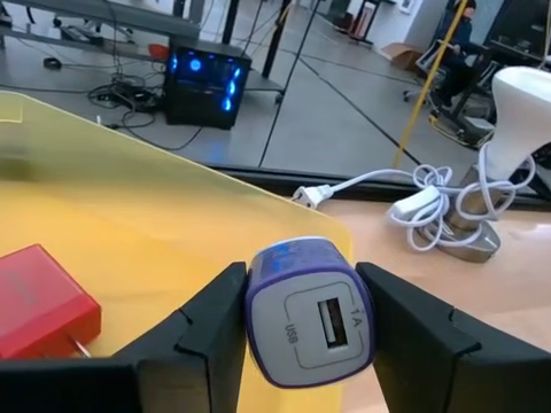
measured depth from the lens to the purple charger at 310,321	0.08 meters
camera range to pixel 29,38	2.29 meters
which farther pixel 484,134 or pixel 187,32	pixel 484,134
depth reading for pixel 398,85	5.19 meters
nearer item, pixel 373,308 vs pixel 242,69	pixel 373,308
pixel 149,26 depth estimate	2.18 meters
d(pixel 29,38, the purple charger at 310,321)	2.92 meters
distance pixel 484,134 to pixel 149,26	3.39 meters
